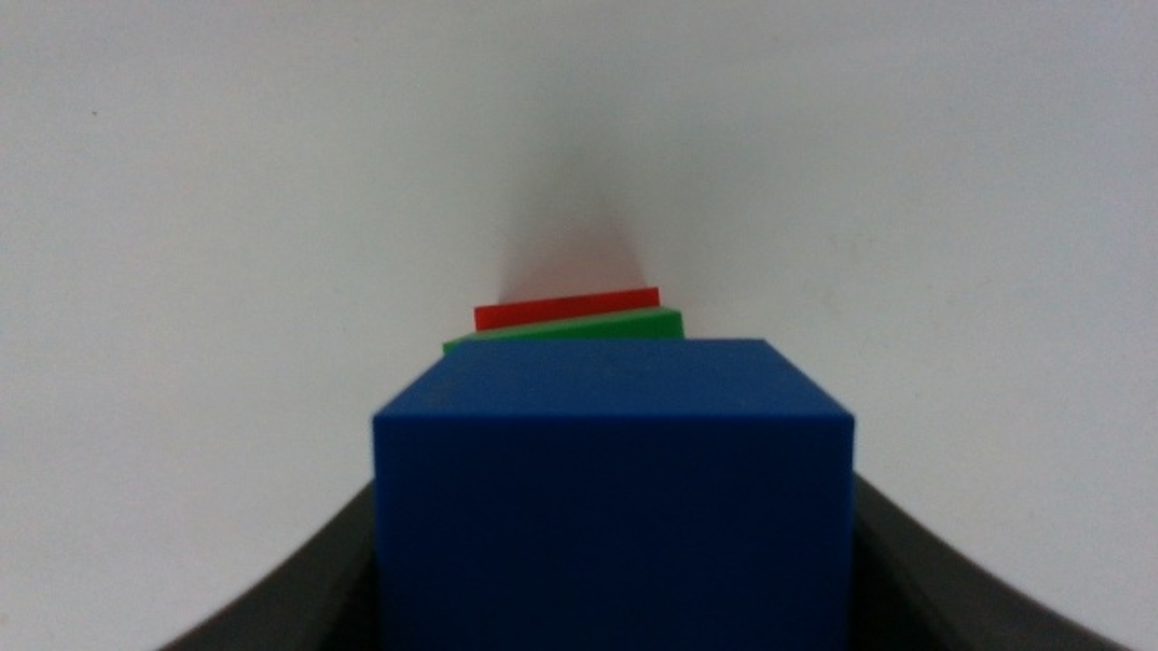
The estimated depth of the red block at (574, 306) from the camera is 256 mm.
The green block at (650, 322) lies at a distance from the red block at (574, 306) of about 33 mm.
